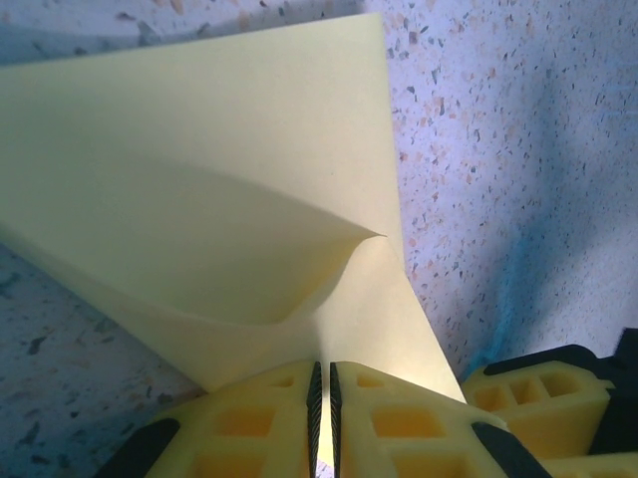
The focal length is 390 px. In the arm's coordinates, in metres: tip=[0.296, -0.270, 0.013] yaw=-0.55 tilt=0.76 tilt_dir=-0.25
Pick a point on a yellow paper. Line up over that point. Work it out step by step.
Yellow paper: pixel (199, 138)
Spot straight below the gripper: (323, 380)
Offset right in the picture ~ -0.026 m
Offset up in the picture ~ 0.057 m
Picture right, in the arm's axes = (cos(yaw), sin(yaw)) = (cos(-0.55), sin(-0.55)) = (0.853, -0.523)
Picture up, in the arm's axes = (-sin(yaw), cos(yaw)) = (0.523, 0.853)
Move = offset right * picture right + offset up * picture up = -0.026 * (0.853, -0.523) + 0.057 * (0.523, 0.853) = (0.008, 0.062) m
Target = tip + move = (0.296, -0.270) + (0.008, 0.062) = (0.304, -0.208) m
Length of the move = sqrt(0.008**2 + 0.062**2) = 0.063 m
Lined up to begin with (within 0.02 m)? 0.063 >= 0.02, so no
